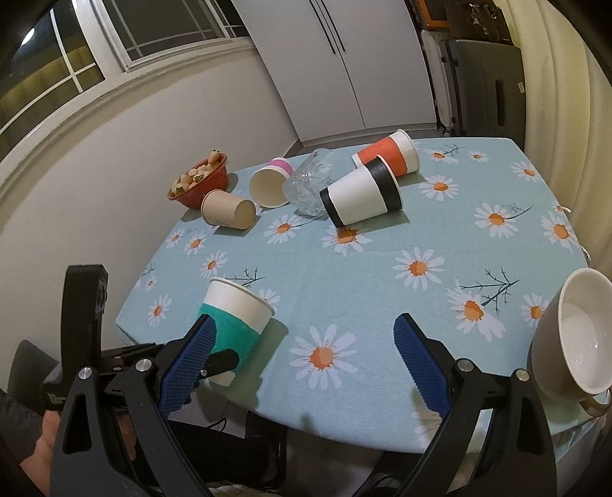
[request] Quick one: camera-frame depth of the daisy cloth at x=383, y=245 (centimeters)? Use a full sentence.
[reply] The daisy cloth at x=383, y=245 is at a depth of 26.7 cm.
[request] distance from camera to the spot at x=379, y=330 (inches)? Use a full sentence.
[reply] The spot at x=379, y=330 lies at roughly 8.0 in from the camera.
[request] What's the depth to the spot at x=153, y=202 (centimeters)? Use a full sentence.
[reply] The distance from the camera to the spot at x=153, y=202 is 72.5 cm.
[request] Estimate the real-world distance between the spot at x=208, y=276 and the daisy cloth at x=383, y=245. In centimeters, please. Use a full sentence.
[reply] The distance of the spot at x=208, y=276 from the daisy cloth at x=383, y=245 is about 26.5 cm.
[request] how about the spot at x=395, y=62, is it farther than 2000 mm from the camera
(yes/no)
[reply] no
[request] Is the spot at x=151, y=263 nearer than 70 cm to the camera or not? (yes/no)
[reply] yes
